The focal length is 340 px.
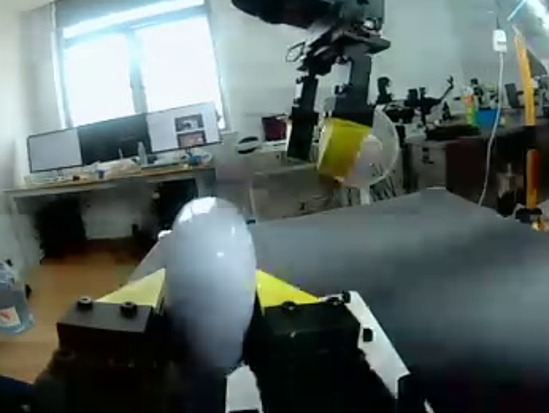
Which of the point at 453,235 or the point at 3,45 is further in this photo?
the point at 3,45

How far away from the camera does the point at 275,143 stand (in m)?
2.37

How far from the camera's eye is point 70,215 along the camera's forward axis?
2770mm

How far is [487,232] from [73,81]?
3.47m

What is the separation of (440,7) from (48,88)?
13.176 ft

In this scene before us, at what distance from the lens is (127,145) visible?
2415 mm

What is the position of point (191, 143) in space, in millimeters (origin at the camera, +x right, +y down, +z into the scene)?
(-639, -479, 2482)

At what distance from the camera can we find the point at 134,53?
270.0 cm

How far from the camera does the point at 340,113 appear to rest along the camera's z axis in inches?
8.42

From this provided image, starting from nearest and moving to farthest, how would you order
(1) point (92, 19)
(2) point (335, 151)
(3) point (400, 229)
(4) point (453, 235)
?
(2) point (335, 151) → (4) point (453, 235) → (3) point (400, 229) → (1) point (92, 19)

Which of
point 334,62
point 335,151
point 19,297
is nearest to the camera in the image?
point 335,151

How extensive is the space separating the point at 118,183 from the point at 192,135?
2.350 feet

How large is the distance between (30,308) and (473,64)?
4261 mm

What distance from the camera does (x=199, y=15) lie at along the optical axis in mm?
2642

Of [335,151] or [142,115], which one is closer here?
[335,151]

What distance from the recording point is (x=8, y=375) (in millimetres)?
1054

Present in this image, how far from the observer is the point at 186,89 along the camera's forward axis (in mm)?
2850

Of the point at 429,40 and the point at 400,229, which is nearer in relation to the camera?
the point at 400,229

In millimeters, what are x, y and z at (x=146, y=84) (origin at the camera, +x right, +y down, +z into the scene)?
(-1182, -1127, 2810)

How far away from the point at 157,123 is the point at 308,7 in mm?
2473

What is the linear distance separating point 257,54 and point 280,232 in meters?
2.47

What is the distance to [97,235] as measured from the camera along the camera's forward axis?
2.96 metres

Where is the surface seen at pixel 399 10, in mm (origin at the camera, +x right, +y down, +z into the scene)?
(1274, -1742, 2612)
